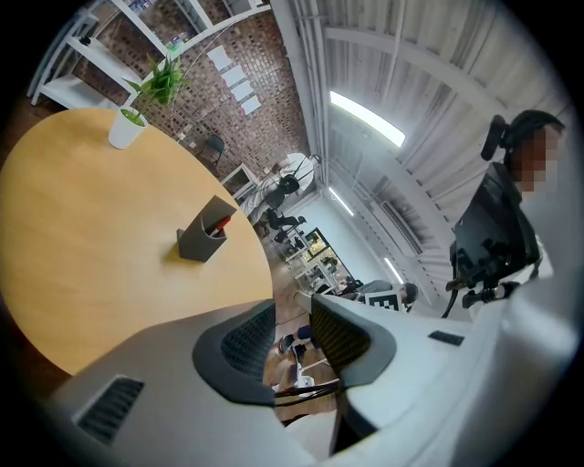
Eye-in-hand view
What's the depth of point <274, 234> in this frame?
Around 382.3 centimetres
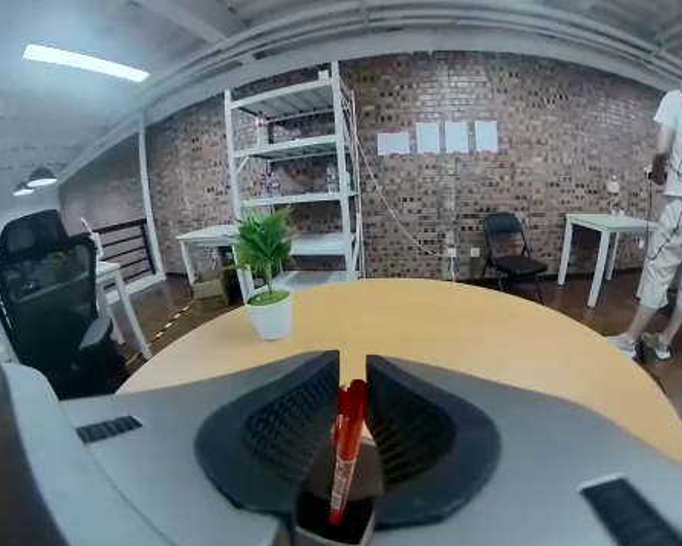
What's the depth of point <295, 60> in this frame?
Around 180.8 centimetres
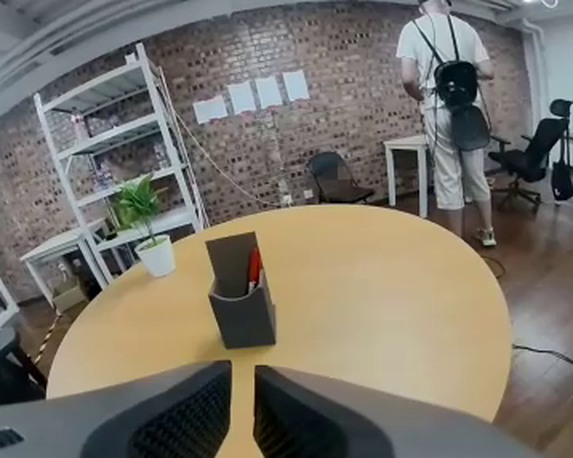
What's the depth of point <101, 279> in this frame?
Around 185.7 centimetres
